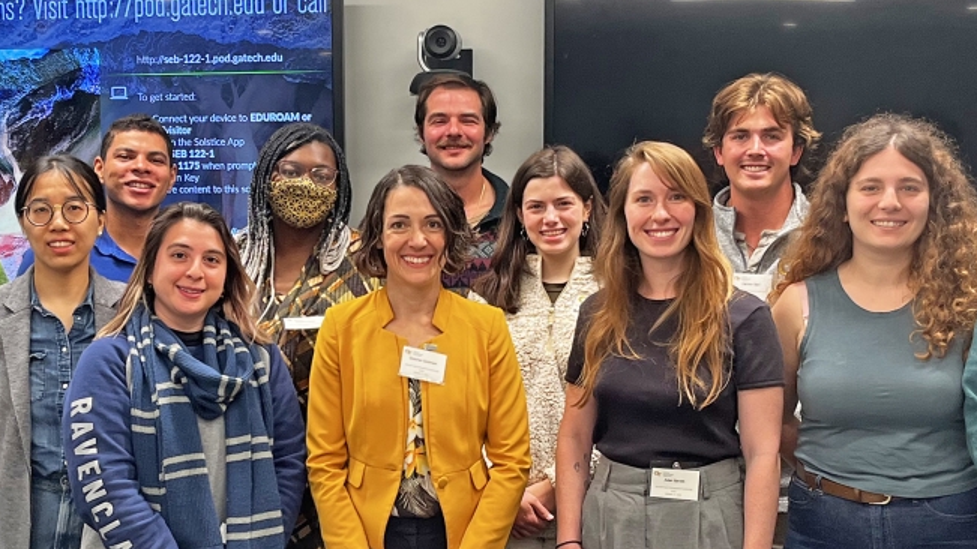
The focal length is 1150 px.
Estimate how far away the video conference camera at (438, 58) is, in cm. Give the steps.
Opposite edges: (451, 28), (412, 94)
Actual size ≈ 23.4 cm
Apparent size = sqrt((451 - 412)^2 + (94 - 28)^2) = 77 px
Depth = focal length * actual size / apparent size = 1150 * 23.4 / 77 = 349.5 cm
